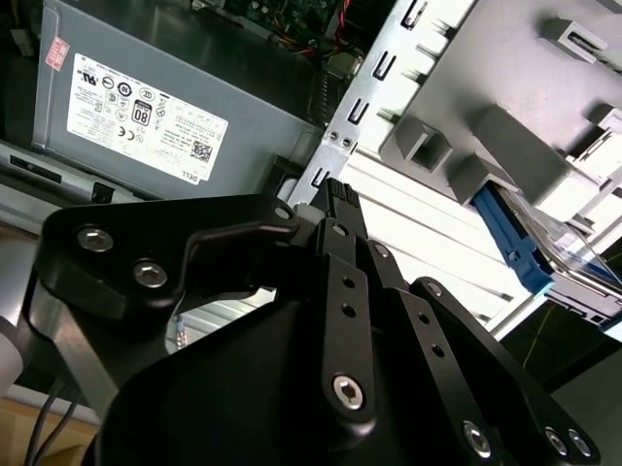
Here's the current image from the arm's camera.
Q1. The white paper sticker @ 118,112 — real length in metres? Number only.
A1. 0.077

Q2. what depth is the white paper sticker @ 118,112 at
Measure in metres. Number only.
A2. 0.195

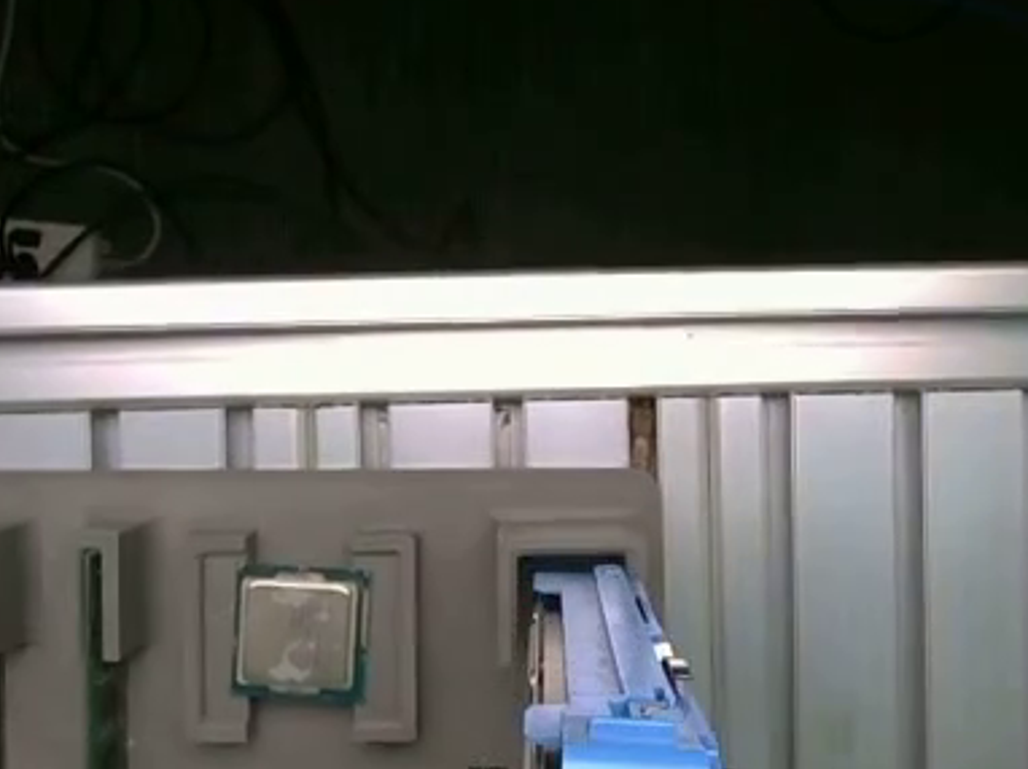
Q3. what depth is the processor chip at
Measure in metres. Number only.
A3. 0.296

